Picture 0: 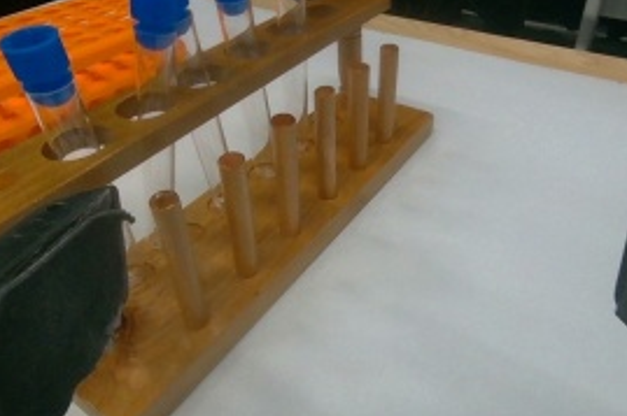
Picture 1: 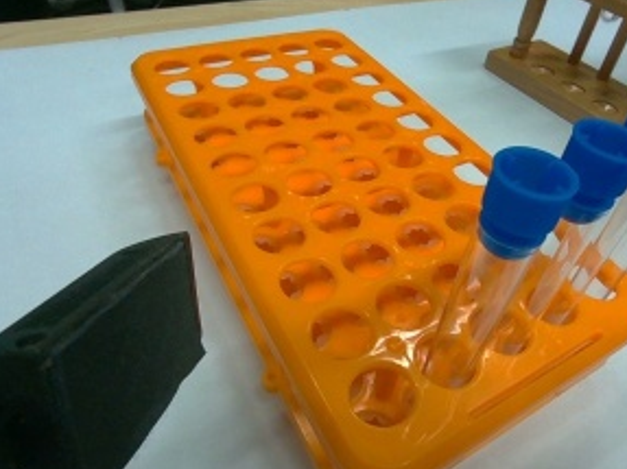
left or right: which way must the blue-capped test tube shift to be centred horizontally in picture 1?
left

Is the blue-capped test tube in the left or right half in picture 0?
left

